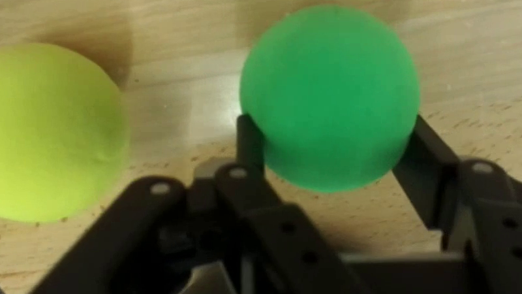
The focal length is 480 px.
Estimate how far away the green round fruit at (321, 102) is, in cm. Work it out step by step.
True size ≈ 5.0 cm
Edges: (261, 131), (412, 60)
Size in pixels = √((412 − 261)² + (131 − 60)²) = 167 px
Depth = focal length × true size ÷ size in pixels = 480 × 5.0 ÷ 167 = 14.4 cm
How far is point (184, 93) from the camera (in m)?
0.19
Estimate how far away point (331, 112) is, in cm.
13.5
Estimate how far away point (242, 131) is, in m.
0.15
